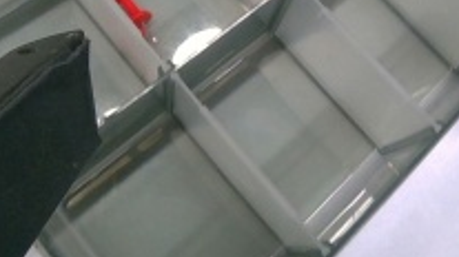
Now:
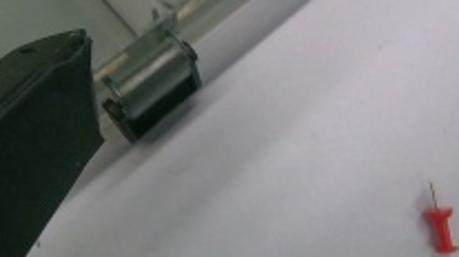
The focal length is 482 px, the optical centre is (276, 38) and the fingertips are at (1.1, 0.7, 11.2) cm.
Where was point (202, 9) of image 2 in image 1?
[354, 229]
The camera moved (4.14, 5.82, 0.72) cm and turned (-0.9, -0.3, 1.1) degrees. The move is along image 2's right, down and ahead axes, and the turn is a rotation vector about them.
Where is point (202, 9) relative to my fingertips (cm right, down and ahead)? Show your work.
Match in image 1: (354, 229)
Lens distortion: small
With the camera's turn undone = (354, 229) rotated by (0.9, 0.3, -1.1) degrees = (360, 219)
Shift in y = 219 - 9 = 210 px
Pixels from centre = 219 - 38 = 181 px
Depth = (focal length · move down - pixels from centre · move ahead) / shift = (482 · 5.82 - 181 · 0.72) / 210 = (2805.24 - 130.32) / 210 = 2674.92 / 210 = 12.7 cm
Right of the camera = (x - centre x) · depth / focal length = (202 - 276) · 12.7 / 482 = -1.9 cm
Down from the camera = (y - centre y) · depth / focal length = (9 - 38) · 12.7 / 482 = -0.8 cm
From the fingertips = (right, down, depth) - fingertips = (-1.9, -0.8, 12.7) - (1.1, 0.7, 11.2) = (-3.0, -1.5, 1.5) cm
Between the fingers? no
